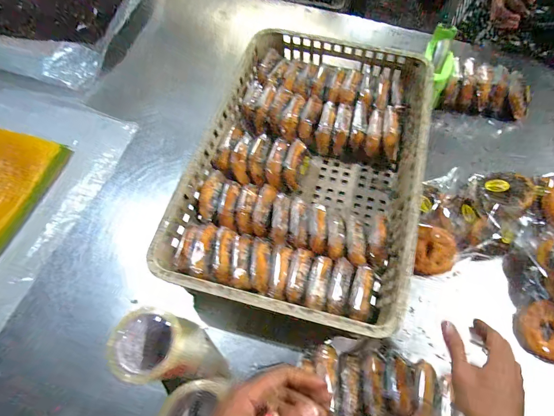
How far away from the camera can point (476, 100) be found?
0.718 m

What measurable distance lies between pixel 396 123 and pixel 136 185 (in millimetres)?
594

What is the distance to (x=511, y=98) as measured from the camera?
705mm

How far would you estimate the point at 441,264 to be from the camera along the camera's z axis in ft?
1.905

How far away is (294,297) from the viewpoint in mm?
518

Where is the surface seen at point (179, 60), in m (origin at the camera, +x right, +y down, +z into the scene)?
(-0.318, -0.491, 1.085)

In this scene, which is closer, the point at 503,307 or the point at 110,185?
the point at 503,307

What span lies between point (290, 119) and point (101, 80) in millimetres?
586

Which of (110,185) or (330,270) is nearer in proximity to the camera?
(330,270)

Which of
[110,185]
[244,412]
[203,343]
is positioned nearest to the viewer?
[244,412]

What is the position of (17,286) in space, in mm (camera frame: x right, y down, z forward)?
(-485, 148, 647)

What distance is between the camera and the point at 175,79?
1.092 meters

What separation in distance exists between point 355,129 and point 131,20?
748mm

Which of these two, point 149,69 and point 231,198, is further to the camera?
point 149,69

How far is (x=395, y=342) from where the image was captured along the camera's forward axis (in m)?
0.557

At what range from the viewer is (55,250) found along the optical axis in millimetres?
695

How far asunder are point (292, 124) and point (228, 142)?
0.485 ft

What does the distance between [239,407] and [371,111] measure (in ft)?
1.986

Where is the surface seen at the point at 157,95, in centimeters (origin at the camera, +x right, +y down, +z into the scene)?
(-38.5, -36.7, 107.2)

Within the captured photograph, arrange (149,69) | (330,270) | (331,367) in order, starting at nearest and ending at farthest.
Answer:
(331,367), (330,270), (149,69)

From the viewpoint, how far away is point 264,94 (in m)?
0.707

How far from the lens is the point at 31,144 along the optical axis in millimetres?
773

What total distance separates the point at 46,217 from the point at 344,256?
63.7 centimetres
